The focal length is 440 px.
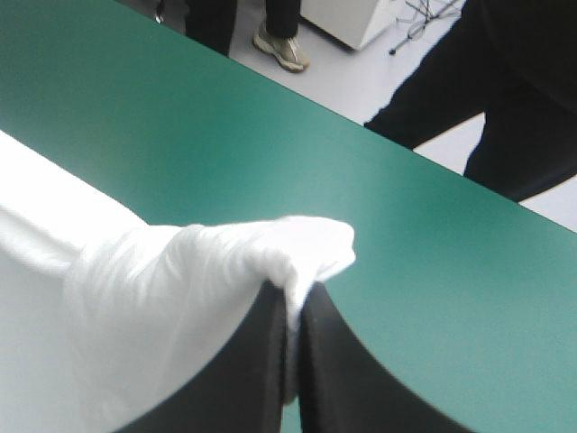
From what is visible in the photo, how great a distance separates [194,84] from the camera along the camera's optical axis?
0.653 meters

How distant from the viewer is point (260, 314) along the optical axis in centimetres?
9.7

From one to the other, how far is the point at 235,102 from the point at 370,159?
0.212 m

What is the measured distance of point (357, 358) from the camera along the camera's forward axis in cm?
8.1

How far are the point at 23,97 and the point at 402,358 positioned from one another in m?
0.560

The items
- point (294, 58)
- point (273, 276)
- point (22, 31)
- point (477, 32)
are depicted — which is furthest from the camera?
point (294, 58)

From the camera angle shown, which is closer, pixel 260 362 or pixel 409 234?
pixel 260 362

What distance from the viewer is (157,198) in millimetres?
532

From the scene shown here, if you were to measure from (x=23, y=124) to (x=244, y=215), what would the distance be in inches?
11.56

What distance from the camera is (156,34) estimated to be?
69.9 centimetres

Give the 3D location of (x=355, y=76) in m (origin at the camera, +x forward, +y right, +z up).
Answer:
(2.027, 0.308, 0.542)

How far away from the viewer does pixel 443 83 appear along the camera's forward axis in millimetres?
972

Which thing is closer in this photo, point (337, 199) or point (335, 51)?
point (337, 199)

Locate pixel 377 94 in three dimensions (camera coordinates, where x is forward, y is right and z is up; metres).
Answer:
(1.986, 0.399, 0.451)

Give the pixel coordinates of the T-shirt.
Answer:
[180, 307]

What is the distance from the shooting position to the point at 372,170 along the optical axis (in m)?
0.632

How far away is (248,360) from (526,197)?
3.453 ft

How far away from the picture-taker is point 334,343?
8.6 centimetres
